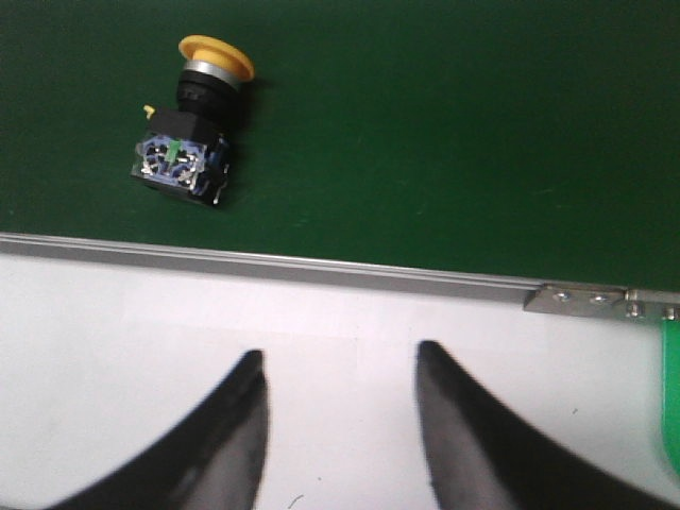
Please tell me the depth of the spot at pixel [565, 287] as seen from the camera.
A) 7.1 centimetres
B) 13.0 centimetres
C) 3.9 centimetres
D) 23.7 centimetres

D)

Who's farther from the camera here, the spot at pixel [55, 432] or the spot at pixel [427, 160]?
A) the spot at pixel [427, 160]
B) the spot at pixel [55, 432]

B)

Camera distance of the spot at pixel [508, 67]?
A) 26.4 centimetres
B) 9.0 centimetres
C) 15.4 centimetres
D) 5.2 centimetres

A)

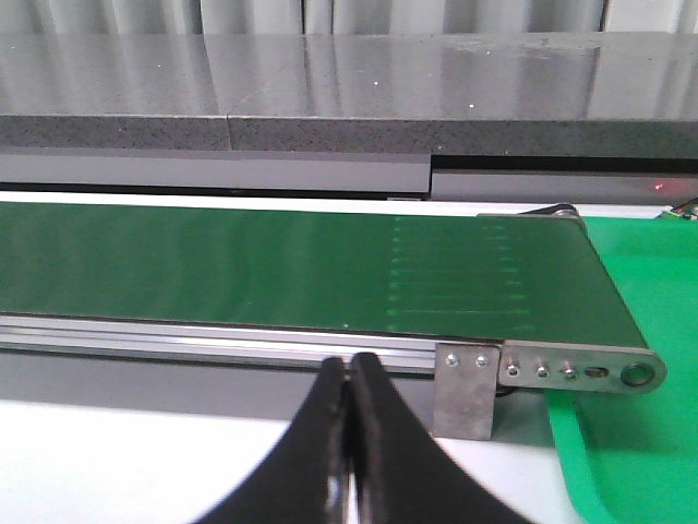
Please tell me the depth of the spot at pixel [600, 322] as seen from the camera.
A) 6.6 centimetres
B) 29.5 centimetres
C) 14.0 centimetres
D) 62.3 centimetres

B)

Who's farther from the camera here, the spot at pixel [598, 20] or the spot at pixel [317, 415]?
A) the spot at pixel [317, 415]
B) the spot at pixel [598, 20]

B)

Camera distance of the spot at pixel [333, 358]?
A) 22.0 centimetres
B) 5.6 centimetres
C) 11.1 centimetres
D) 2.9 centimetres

C)

